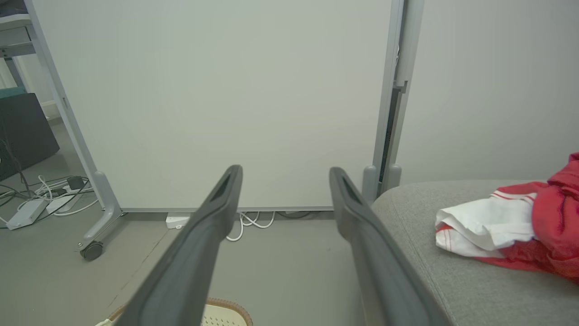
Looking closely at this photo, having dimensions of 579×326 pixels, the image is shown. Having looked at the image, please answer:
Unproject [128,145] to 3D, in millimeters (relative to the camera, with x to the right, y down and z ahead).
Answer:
(-533, -52, 728)

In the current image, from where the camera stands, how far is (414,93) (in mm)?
615

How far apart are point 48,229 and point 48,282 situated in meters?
0.336

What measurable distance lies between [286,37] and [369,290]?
619 mm

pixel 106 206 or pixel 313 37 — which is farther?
pixel 106 206

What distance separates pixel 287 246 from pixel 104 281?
0.576 meters

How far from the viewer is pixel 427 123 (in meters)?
0.650

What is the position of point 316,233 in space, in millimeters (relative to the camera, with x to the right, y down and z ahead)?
(101, 258, 787)

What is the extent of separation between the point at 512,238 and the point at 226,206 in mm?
297

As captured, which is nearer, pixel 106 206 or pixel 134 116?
pixel 134 116

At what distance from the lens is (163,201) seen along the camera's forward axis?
0.823 m

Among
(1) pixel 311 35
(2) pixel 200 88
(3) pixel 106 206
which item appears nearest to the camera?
(1) pixel 311 35

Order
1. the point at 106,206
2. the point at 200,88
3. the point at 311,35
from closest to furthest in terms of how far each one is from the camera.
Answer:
the point at 311,35 < the point at 200,88 < the point at 106,206

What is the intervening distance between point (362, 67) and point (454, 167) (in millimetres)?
453

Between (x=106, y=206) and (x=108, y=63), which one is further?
(x=106, y=206)

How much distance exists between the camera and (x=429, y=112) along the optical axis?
0.636 meters

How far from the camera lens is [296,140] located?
0.691m

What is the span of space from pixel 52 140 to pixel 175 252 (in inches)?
96.63

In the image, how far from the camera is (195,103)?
2.153 feet

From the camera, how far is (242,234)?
0.801 metres

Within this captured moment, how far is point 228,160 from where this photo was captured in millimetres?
730

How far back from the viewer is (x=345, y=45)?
571mm

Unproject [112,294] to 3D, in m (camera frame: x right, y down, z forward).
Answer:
(-0.507, 0.386, 0.612)
